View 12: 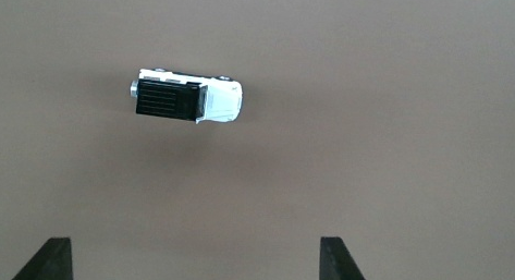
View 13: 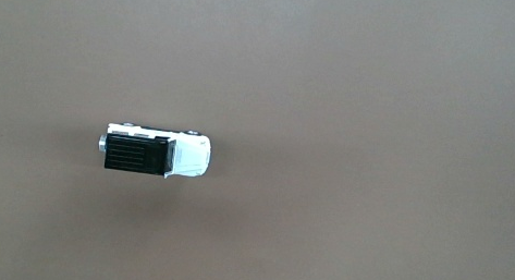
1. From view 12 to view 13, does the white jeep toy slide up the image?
No.
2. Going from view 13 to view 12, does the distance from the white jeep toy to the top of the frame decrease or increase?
Decrease.
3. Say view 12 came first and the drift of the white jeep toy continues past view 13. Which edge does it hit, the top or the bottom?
The bottom.
